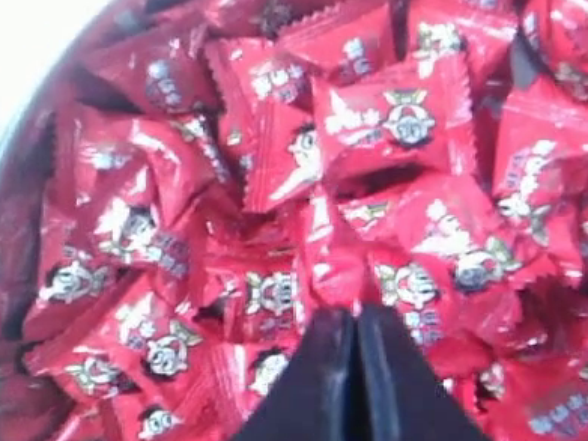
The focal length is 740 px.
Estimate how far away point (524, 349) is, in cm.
19.0
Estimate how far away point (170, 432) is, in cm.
20.5
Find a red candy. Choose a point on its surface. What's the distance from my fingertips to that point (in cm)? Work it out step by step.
Where the fingertips would meet: pixel (357, 358), depth ≈ 12.0 cm
Red candy: pixel (408, 116), depth ≈ 18.2 cm
Ahead = object depth - fingertip depth = 18.2 - 12.0 = 6.2 cm
Right of the fingertips ≈ 1.2 cm
Down from the fingertips ≈ -4.3 cm
Distance = √(ahead² + right² + down²) = √(6.2² + 1.2² + (-4.3)²) = 7.6 cm
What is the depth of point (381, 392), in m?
0.088
